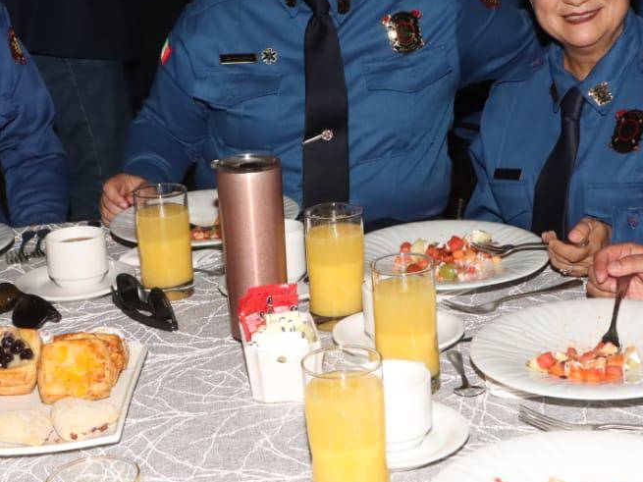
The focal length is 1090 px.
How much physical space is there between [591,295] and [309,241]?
19.2 inches

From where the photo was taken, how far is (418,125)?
9.03ft

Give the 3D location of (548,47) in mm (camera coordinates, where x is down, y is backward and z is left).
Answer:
(-494, -2755, -580)

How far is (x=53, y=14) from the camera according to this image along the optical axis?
3804 mm

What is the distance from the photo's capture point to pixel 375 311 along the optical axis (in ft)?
5.01

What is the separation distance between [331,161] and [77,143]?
146 centimetres

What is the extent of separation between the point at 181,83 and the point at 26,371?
4.49ft

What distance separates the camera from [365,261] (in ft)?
6.68

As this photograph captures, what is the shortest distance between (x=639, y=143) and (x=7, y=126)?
5.10 feet

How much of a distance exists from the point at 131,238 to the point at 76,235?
0.26 m

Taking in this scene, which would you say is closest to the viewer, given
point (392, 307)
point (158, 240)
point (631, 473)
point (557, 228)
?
point (631, 473)

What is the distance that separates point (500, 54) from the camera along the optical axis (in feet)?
9.46

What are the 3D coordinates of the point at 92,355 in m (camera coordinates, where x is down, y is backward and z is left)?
(0.16, -1.54, 0.31)

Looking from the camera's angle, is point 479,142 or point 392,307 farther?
point 479,142

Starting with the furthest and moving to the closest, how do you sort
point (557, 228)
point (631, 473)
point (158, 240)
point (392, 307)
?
1. point (557, 228)
2. point (158, 240)
3. point (392, 307)
4. point (631, 473)

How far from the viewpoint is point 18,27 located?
3822 millimetres

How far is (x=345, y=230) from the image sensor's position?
1.77 m

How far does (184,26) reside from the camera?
281cm

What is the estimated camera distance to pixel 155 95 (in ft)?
9.30

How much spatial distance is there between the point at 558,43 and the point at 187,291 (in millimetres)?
1135

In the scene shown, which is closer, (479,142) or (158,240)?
(158,240)

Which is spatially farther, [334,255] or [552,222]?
[552,222]

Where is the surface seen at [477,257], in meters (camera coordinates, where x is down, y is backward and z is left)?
(0.03, -1.99, -0.29)
